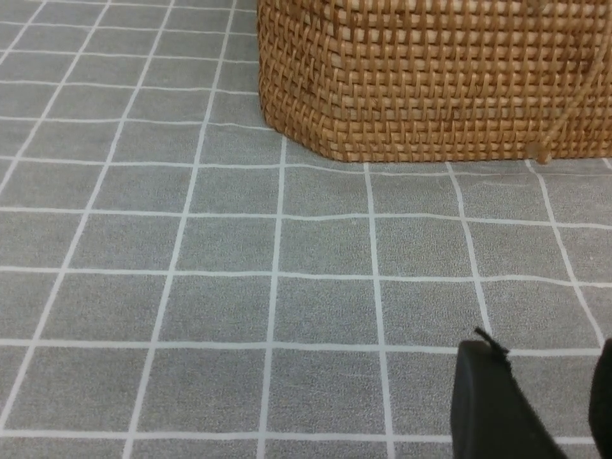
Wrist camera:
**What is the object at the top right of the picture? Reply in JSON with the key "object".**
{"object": "brown woven basket"}

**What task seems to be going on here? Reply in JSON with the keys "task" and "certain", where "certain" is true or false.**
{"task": "possibly a gripper moving near a woven container on a grey surface", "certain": false}

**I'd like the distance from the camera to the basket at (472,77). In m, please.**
0.281m

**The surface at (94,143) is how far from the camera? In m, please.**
0.318m

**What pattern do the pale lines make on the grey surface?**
The pale lines cross to form a grid of squares.

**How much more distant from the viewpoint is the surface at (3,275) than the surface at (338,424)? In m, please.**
0.043m

